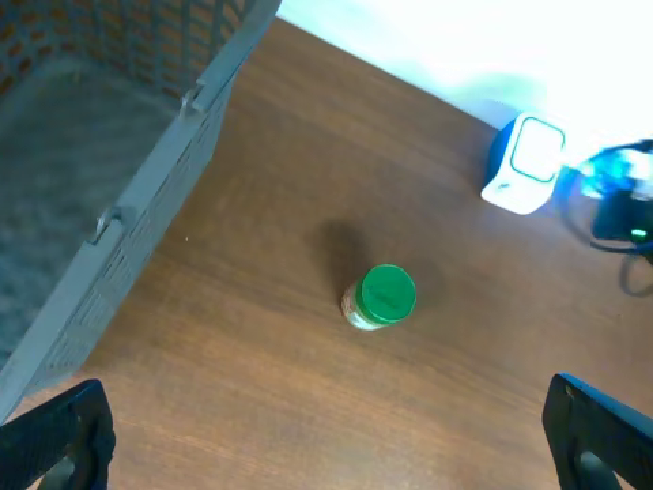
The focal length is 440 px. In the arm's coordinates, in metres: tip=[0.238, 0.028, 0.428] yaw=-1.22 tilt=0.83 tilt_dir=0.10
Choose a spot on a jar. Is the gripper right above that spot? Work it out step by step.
Jar: at (378, 300)
Spot straight below the gripper: (224, 399)
Error right in the picture ≈ 0.154 m
Error up in the picture ≈ 0.107 m
Picture right, in the arm's axes = (cos(yaw), sin(yaw)) = (cos(-1.22), sin(-1.22)) = (0.344, -0.939)
Picture up, in the arm's axes = (-sin(yaw), cos(yaw)) = (0.939, 0.344)
Move = error right × picture right + error up × picture up = 0.154 × (0.344, -0.939) + 0.107 × (0.939, 0.344) = (0.153, -0.108) m
Target = tip + move = (0.238, 0.028) + (0.153, -0.108) = (0.391, -0.080) m
Distance to move = √(0.153² + (-0.108)²) = 0.187 m
Lined up (within 0.02 m)? 0.187 ≥ 0.02, so no
